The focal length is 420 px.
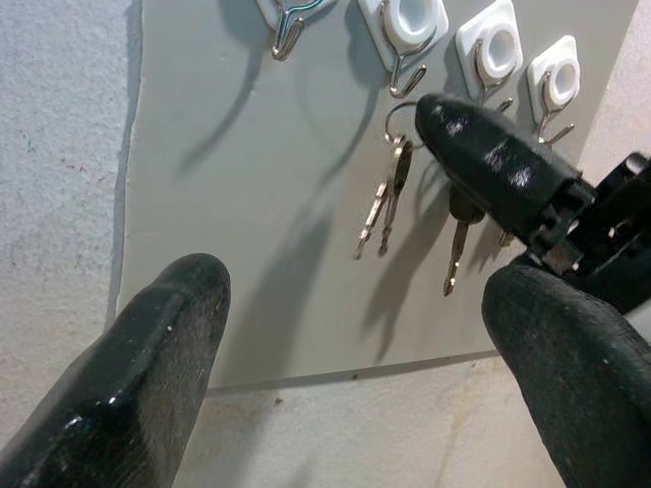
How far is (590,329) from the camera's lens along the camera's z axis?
6.9 cm

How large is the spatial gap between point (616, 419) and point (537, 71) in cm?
23.5

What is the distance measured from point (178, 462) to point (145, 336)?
0.027 metres

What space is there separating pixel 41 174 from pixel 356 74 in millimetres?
134

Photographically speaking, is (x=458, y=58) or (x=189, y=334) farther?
(x=458, y=58)

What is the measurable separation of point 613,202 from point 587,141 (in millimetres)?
217

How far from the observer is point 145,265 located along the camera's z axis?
173mm

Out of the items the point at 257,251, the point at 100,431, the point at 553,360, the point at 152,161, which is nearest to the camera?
the point at 100,431

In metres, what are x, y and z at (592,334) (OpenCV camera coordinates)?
(0.044, 0.015, 0.068)

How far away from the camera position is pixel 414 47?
19.5 cm

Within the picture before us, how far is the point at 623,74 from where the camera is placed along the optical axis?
11.70 inches

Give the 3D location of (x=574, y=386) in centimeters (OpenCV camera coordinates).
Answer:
(4.2, 2.4, 7.0)

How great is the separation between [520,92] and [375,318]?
0.161 meters

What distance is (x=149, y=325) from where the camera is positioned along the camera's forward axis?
0.066 meters

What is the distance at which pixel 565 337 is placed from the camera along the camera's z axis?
0.073 meters

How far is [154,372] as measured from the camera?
0.060m

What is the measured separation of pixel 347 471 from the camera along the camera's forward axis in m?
0.300

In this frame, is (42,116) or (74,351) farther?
(74,351)

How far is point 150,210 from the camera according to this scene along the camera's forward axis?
0.166m

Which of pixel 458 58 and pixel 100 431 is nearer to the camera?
pixel 100 431

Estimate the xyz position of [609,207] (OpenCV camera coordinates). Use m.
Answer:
(0.087, -0.011, 0.127)

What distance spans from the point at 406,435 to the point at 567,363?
0.926ft

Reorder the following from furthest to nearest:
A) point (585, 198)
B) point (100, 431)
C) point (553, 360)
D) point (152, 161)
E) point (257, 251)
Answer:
point (257, 251), point (152, 161), point (585, 198), point (553, 360), point (100, 431)
